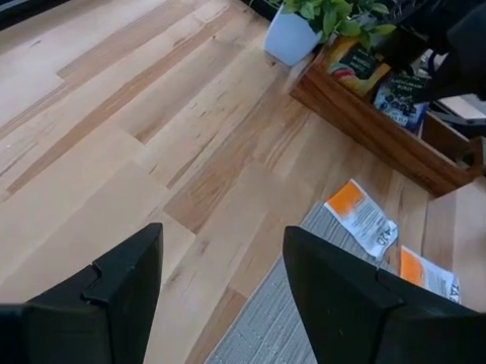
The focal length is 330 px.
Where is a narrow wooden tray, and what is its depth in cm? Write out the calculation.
Location: (426, 157)
Endpoints: (296, 85), (478, 176)
Apparent span = √((478 − 296)² + (176 − 85)²) = 203 px
Physical span ≈ 24.8 cm
Distance from the camera = focal length × physical span / apparent span = 330 × 24.8 / 203 = 40.3 cm
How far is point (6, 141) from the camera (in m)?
0.269
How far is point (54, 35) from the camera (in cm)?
34.2
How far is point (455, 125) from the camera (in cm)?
46.9
